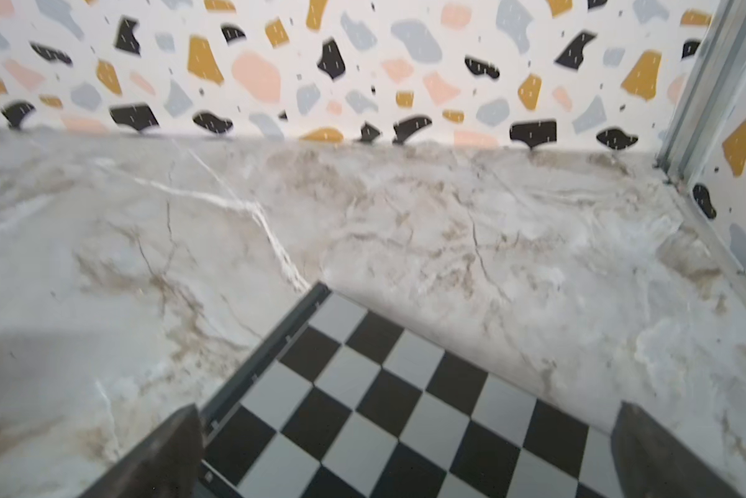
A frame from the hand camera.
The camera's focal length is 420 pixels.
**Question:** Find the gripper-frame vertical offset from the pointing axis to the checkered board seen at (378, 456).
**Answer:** Down 10.9 centimeters

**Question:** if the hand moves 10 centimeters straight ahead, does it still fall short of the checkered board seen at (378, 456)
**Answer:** No

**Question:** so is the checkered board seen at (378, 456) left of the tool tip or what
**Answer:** Yes

